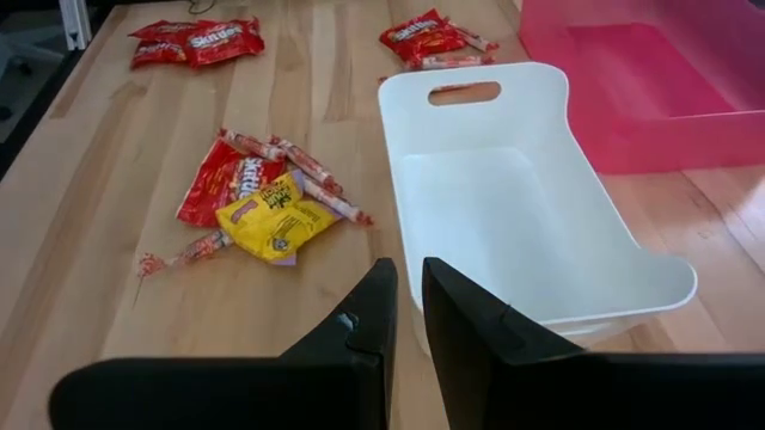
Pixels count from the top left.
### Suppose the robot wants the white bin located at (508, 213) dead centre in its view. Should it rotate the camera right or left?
Right.

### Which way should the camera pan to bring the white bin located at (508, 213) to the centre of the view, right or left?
Right.

